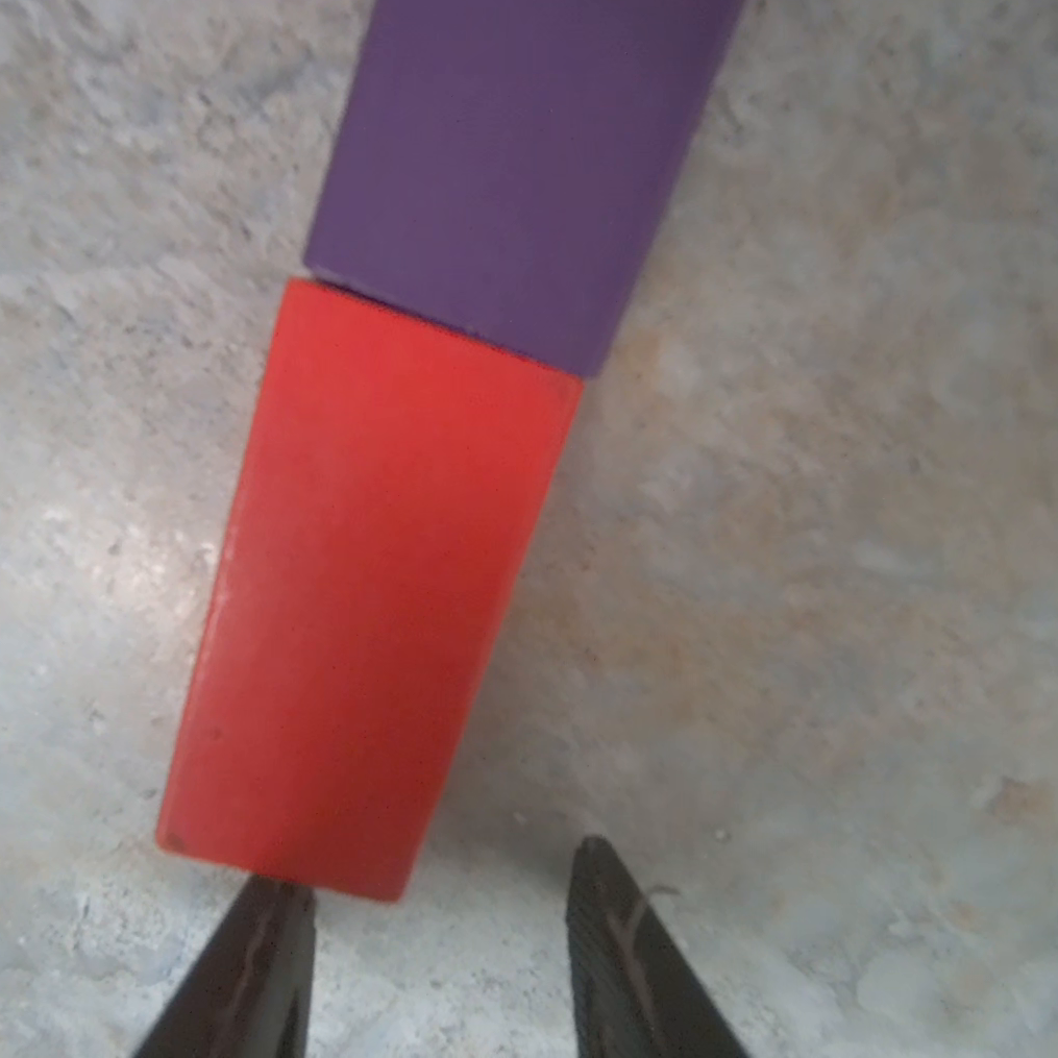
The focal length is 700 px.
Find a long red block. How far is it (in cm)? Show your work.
Location: (375, 587)
Opposite edges: (265, 874), (438, 327)
Span in the image = sqrt((438 - 265)**2 + (874 - 327)**2) = 574 px
Actual span ~ 5.9 cm
Distance from the camera = focal length * actual span / span in the image = 700 * 5.9 / 574 = 7.2 cm
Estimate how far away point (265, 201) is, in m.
0.078
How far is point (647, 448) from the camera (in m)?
0.085
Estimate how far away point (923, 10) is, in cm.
7.5
